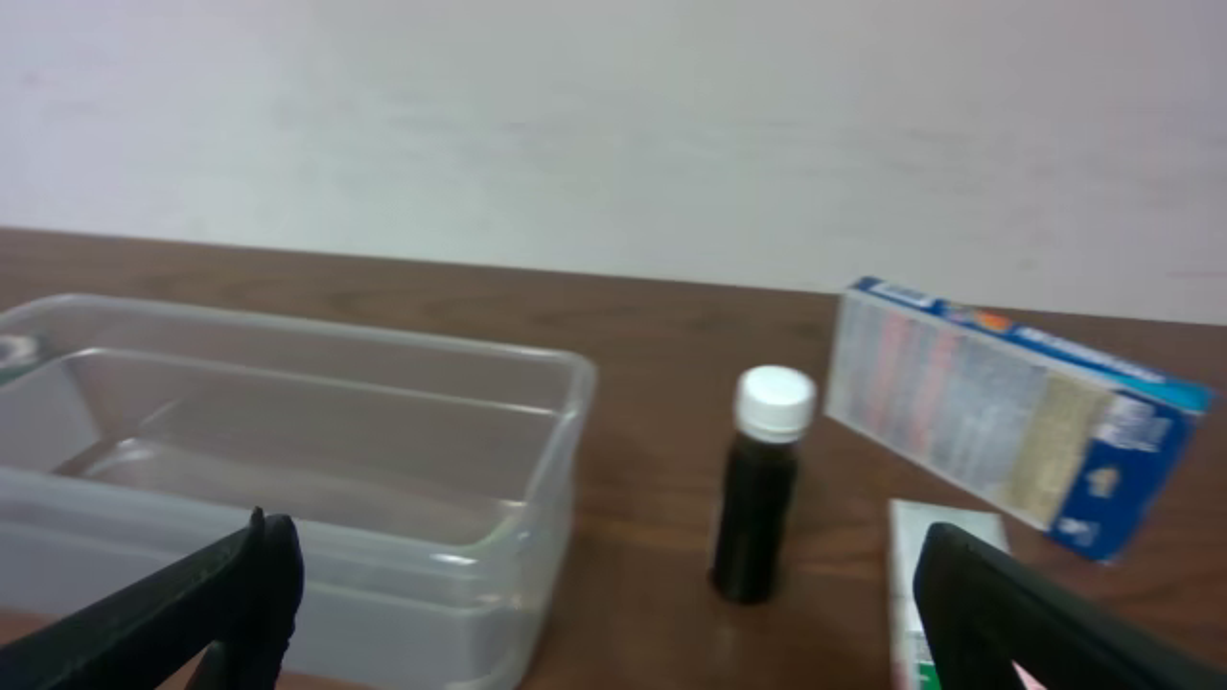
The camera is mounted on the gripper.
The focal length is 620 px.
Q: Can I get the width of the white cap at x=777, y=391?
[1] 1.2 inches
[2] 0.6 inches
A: 1
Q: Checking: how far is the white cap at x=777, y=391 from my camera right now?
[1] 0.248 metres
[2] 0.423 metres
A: 1
